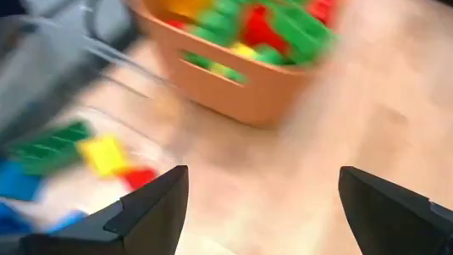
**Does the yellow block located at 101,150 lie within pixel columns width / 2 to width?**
no

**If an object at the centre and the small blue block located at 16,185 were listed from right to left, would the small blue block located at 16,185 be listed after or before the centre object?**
after

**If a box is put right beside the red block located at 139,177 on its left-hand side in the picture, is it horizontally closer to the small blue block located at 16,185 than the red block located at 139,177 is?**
yes

